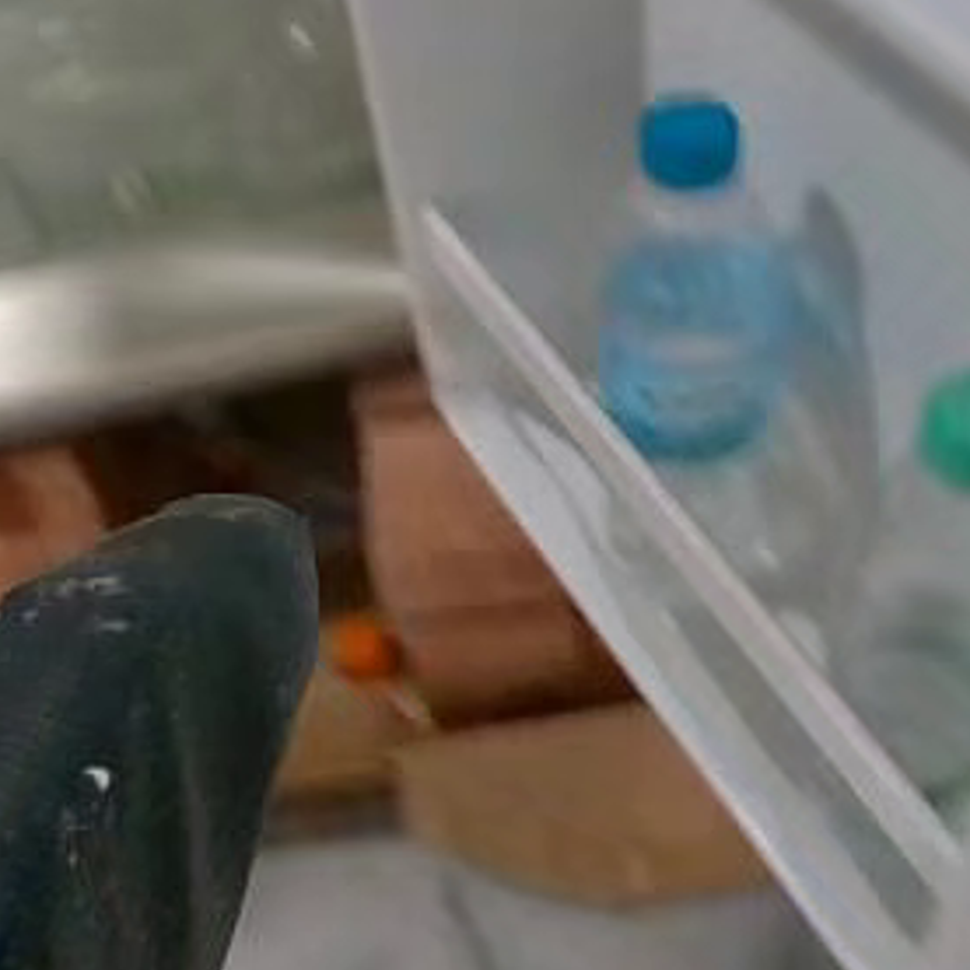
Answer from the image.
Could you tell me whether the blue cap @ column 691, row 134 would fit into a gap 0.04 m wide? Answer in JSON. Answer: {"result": true}
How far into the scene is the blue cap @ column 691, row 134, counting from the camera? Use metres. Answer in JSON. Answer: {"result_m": 0.391}
